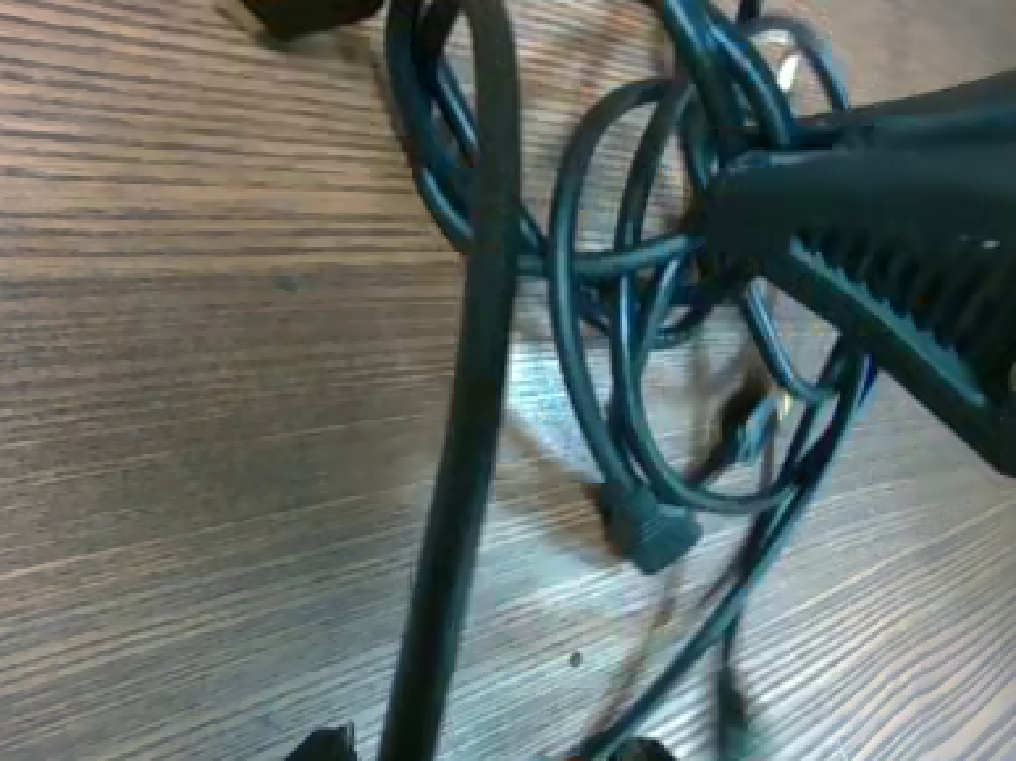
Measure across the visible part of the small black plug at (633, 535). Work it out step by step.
True size ≈ 1.9 cm
Edge pixels: (619, 555), (658, 501)
Size in pixels = √((658 − 619)² + (555 − 501)²) = 67 px
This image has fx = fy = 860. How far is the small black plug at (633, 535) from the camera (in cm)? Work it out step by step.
Depth = focal length × true size ÷ size in pixels = 860 × 1.9 ÷ 67 = 24.4 cm
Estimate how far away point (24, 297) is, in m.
0.13
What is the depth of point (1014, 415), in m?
0.14
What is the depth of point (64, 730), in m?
0.14
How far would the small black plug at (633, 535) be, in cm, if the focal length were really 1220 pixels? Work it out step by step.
Depth = focal length × true size ÷ size in pixels = 1220 × 1.9 ÷ 67 = 34.6 cm
